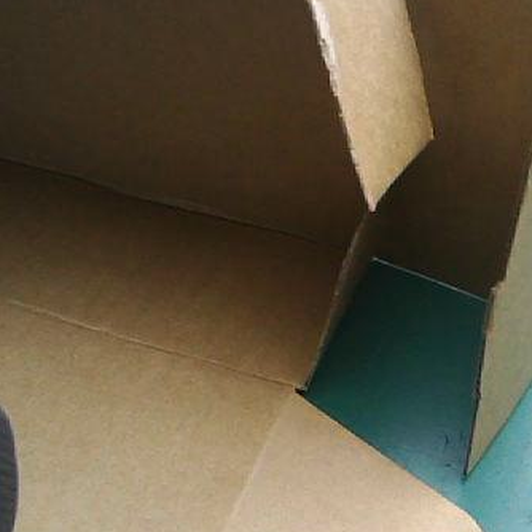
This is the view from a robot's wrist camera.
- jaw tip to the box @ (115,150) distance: 33.5 centimetres.
